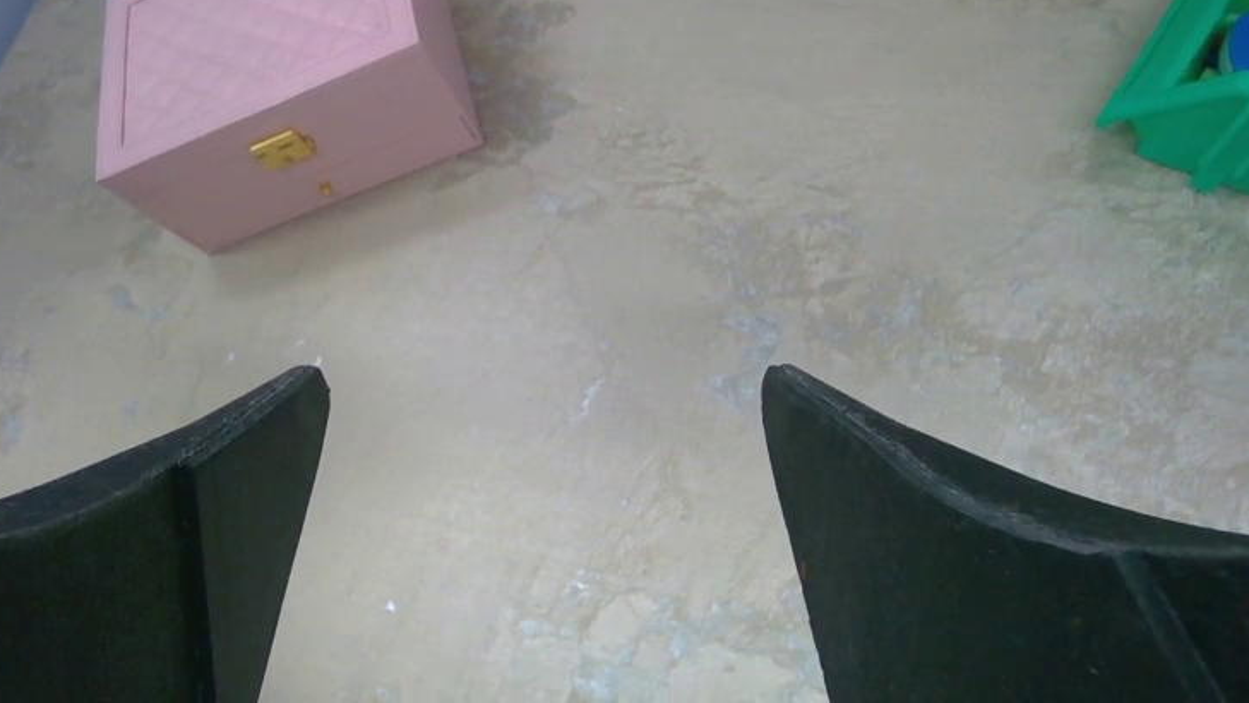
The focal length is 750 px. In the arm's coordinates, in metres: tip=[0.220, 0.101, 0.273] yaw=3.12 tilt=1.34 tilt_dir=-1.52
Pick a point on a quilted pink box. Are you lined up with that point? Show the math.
Quilted pink box: at (286, 93)
Going straight down, the gripper lands at: (697, 545)
Gap right in the picture ≈ -0.209 m
Gap up in the picture ≈ 0.251 m
Picture right, in the arm's axes = (cos(yaw), sin(yaw)) = (cos(3.12), sin(3.12)) = (-1.000, 0.022)
Picture up, in the arm's axes = (-sin(yaw), cos(yaw)) = (-0.022, -1.000)
Move = gap right * picture right + gap up * picture up = -0.209 * (-1.000, 0.022) + 0.251 * (-0.022, -1.000) = (0.203, -0.256) m
Goal = tip + move = (0.220, 0.101) + (0.203, -0.256) = (0.423, -0.155) m
Length of the move = sqrt(0.203^2 + (-0.256)^2) = 0.327 m
Lined up (within 0.02 m)? 0.327 >= 0.02, so no
